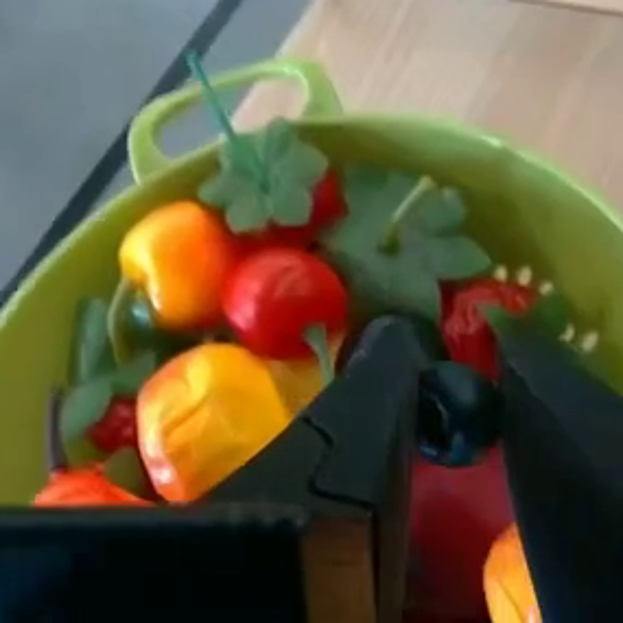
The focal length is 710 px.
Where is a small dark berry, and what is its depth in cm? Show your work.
Pixel: (455, 409)
Edge pixels: (459, 363), (459, 466)
Size in pixels = 466 − 363 = 103 px
True size ≈ 1.3 cm
Distance = focal length × true size / size in pixels = 710 × 1.3 / 103 = 9.0 cm
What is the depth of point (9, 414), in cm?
15.2
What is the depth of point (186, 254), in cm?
14.8
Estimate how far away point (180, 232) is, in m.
0.150
